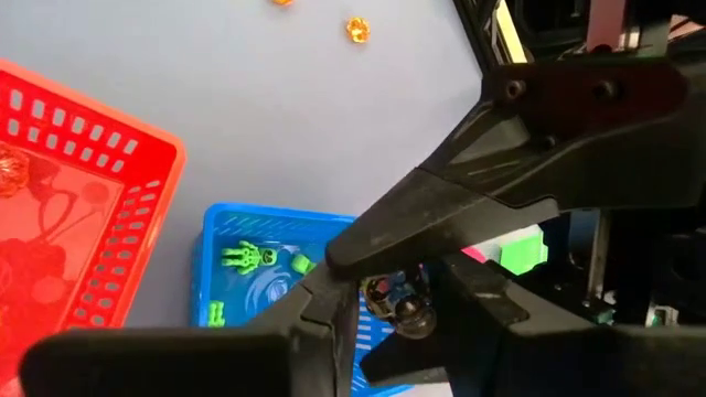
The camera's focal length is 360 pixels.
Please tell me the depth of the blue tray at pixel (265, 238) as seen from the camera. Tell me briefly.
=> The blue tray at pixel (265, 238) sits about 0.24 m away.
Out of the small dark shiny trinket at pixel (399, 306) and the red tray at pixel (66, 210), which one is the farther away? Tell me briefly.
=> The red tray is the farther one.
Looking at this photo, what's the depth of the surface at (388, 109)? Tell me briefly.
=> It's 0.36 m away.
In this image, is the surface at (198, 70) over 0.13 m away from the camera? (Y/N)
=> Y
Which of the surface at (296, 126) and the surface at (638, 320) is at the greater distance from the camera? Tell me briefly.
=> The surface at (296, 126) is the farther one.
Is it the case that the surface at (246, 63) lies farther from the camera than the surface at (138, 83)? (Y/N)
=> Y
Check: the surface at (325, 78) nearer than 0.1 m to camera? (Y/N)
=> N
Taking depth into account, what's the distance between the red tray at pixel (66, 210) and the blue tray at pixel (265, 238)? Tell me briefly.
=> I get 0.11 m.
